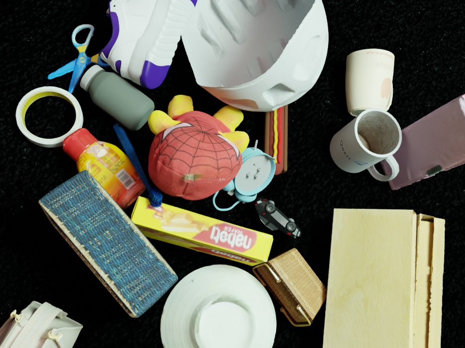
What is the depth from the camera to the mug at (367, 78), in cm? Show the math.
Edge pixels: (358, 50), (358, 115)
True size across the line of sight: about 11.8 cm
Apparent size = 115 - 50 = 65 px
Focal length: about 450 px
Distance from the camera = focal length * true size / apparent size = 450 * 11.8 / 65 = 81.7 cm
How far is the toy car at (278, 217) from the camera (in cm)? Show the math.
Edge pixels: (258, 199), (299, 237)
True size across the line of sight: about 9.0 cm
Apparent size = sqrt((299 - 258)^2 + (237 - 199)^2) = 56 px
Distance from the camera = focal length * true size / apparent size = 450 * 9.0 / 56 = 72.3 cm
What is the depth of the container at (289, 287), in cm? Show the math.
Edge pixels: (262, 262), (309, 326)
True size across the line of sight: about 12.2 cm
Apparent size = sqrt((309 - 262)^2 + (326 - 262)^2) = 79 px
Distance from the camera = focal length * true size / apparent size = 450 * 12.2 / 79 = 69.5 cm
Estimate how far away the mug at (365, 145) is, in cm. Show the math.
Edge pixels: (329, 145), (400, 145)
True size across the line of sight: about 12.0 cm
Apparent size = 400 - 329 = 71 px
Distance from the camera = focal length * true size / apparent size = 450 * 12.0 / 71 = 76.1 cm
